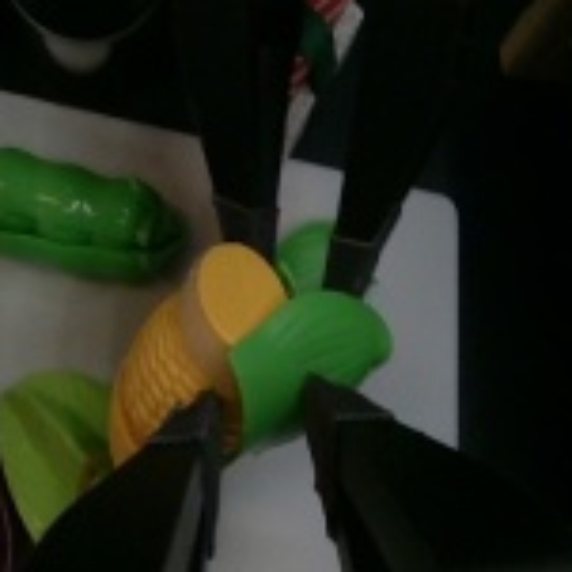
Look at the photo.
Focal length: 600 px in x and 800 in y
From the lens, the spot at (403, 479) is about nine centimetres away.
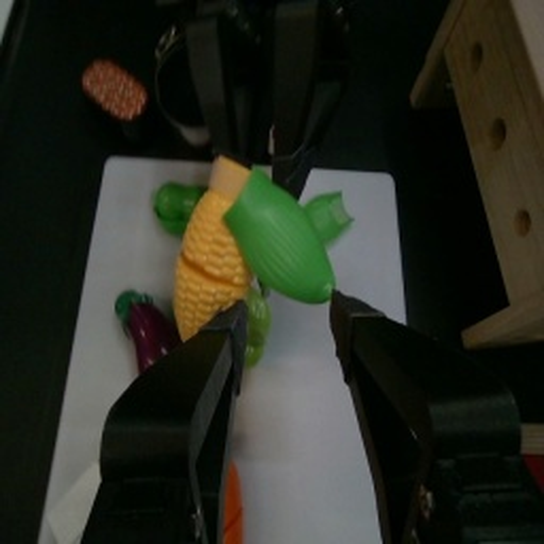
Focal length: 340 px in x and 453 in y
From the lens, the spot at (455, 498) is about seven centimetres away.
